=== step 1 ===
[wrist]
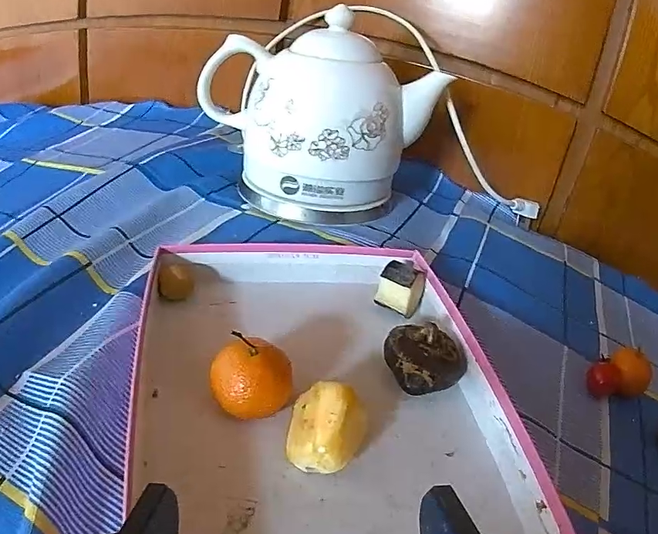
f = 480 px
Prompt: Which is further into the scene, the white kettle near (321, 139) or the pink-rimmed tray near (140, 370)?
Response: The white kettle is deeper.

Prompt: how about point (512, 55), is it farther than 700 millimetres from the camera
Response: No

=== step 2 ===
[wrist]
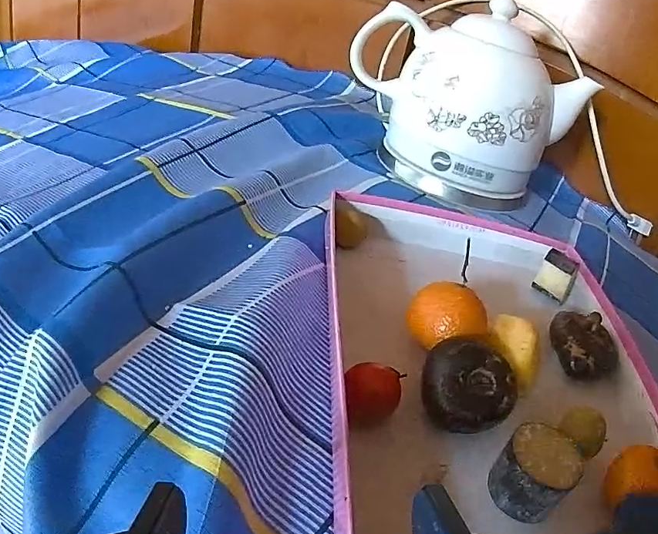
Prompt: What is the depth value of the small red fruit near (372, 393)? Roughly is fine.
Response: Around 186 millimetres.

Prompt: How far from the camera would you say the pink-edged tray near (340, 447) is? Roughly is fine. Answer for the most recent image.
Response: 156 millimetres or so.

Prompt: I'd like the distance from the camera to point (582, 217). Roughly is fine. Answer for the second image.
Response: About 483 millimetres from the camera.

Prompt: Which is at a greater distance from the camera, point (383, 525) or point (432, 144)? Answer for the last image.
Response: That's point (432, 144).

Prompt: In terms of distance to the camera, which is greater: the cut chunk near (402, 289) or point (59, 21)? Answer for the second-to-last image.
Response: My answer is point (59, 21).

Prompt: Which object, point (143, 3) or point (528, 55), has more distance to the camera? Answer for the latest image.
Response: It's point (143, 3).

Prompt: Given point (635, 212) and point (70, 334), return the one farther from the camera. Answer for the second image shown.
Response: Point (635, 212) is the more distant one.

